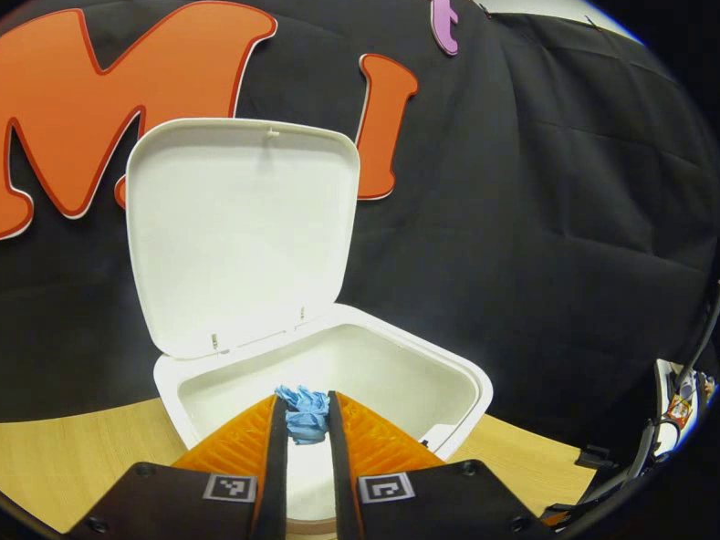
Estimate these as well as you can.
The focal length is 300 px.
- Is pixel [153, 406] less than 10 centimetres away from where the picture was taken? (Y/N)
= N
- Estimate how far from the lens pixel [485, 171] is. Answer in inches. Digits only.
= 23.7
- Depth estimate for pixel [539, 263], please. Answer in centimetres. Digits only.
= 56.8
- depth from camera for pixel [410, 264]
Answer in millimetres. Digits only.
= 625
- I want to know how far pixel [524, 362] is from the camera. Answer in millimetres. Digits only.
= 596
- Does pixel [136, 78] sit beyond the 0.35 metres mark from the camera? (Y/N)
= N
